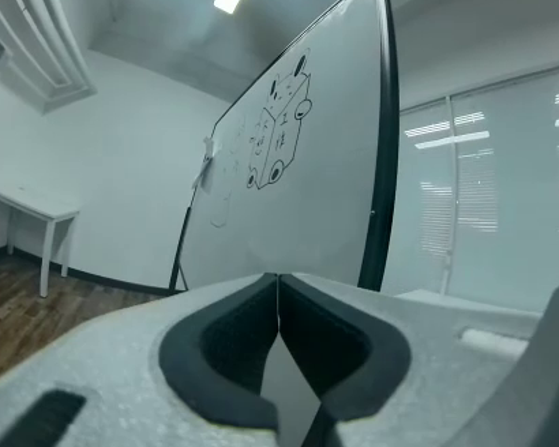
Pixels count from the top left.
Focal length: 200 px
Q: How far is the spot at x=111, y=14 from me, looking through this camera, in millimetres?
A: 1289 millimetres
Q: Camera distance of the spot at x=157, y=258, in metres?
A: 2.211 metres
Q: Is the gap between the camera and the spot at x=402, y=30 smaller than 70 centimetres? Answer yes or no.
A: no
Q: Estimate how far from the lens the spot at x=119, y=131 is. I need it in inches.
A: 69.9 inches
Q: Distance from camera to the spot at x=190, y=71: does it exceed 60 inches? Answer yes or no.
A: yes
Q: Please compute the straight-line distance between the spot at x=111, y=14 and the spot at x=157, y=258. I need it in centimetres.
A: 321.5 centimetres
